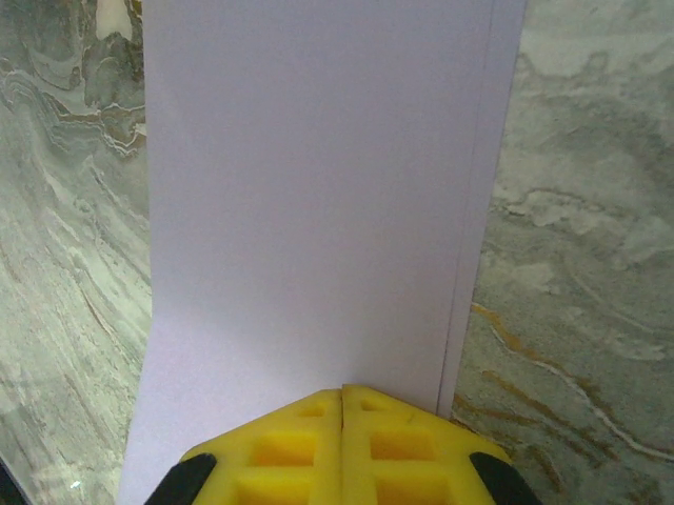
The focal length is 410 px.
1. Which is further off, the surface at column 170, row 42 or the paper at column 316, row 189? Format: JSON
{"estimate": "surface at column 170, row 42"}
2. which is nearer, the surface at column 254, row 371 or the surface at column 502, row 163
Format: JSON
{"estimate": "surface at column 502, row 163"}
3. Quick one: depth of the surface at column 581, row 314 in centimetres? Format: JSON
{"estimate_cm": 6.4}
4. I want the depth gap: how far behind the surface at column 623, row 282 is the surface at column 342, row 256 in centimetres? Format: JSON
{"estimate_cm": 2.9}
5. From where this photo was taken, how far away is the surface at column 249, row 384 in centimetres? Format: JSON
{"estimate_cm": 11.6}
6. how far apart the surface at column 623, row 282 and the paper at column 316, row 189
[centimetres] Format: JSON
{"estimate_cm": 5.8}
